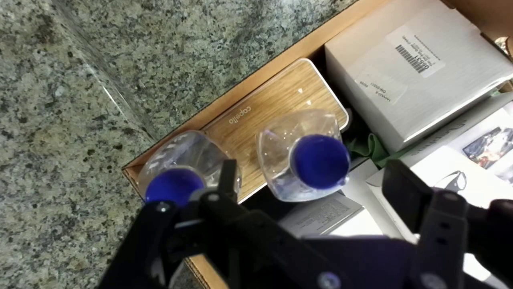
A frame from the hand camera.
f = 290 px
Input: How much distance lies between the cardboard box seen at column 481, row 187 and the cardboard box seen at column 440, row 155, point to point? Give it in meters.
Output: 0.049 metres.
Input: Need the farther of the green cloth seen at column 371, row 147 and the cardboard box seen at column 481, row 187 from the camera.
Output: The green cloth.
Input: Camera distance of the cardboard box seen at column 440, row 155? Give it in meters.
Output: 0.293 metres.
